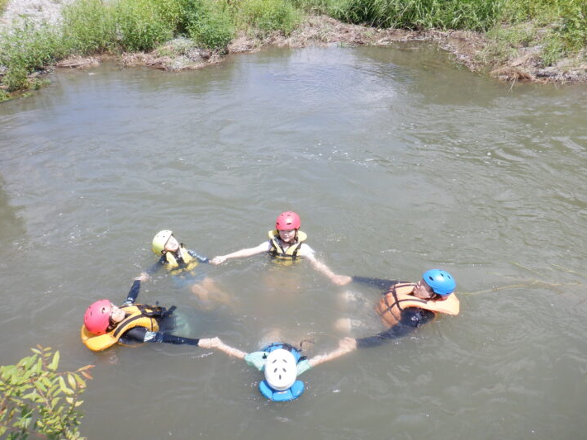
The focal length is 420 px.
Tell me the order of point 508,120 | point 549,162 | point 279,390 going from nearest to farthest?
point 279,390 < point 549,162 < point 508,120

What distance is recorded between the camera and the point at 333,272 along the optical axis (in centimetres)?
614

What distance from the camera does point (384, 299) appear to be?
5256 millimetres

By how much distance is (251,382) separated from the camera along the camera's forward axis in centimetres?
450

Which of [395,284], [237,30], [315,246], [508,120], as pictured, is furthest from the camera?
[237,30]

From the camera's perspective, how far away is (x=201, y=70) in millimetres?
14900

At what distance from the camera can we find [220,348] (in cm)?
485

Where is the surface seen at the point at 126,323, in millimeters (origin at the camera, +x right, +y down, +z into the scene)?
(-1938, 1200, 4846)

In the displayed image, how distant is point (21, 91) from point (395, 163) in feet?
39.0

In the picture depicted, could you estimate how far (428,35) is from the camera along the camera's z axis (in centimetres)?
1811

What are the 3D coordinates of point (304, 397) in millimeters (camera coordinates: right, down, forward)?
(109, 1836, 4341)

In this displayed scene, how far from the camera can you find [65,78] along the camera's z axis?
14.4 metres

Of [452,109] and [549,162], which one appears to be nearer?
[549,162]

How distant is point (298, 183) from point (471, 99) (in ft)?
21.3

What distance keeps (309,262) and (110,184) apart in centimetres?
451

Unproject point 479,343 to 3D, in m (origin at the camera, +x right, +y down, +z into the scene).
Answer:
(2.16, 1.43, 4.92)

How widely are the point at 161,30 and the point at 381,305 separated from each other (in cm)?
1499

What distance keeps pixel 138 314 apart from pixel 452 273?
4.23 metres

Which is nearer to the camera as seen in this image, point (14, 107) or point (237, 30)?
point (14, 107)

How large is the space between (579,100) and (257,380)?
37.7 ft

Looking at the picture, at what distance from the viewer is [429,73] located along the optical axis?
1396 cm

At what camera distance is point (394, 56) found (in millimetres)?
16007

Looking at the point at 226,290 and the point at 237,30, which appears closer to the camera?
the point at 226,290
